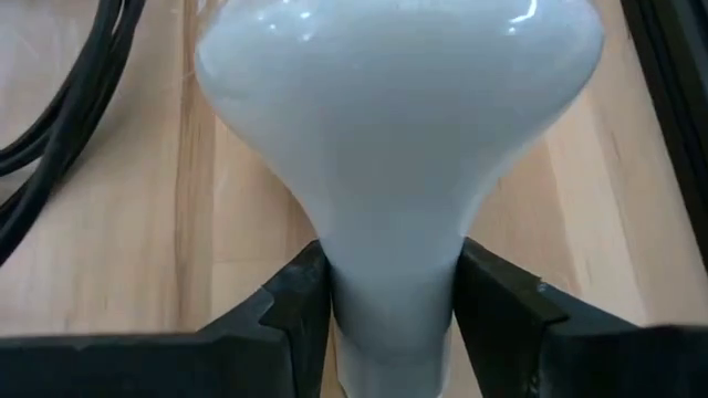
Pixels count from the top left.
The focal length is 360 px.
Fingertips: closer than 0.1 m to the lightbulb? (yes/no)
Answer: yes
